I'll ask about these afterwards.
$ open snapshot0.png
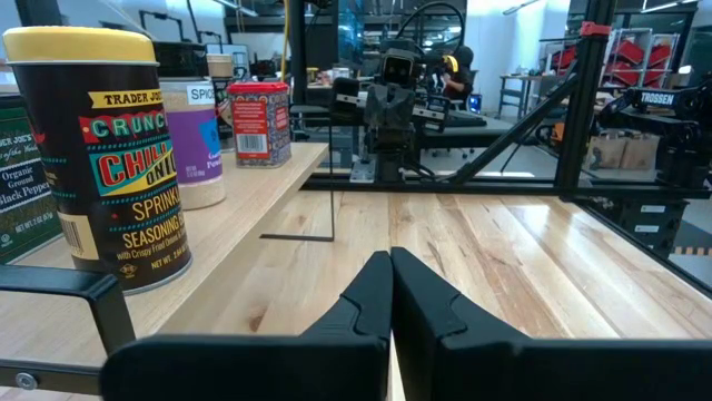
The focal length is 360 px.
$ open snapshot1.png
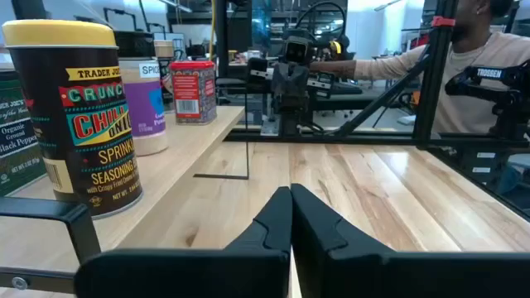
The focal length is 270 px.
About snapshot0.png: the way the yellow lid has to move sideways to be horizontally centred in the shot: right.
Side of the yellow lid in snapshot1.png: left.
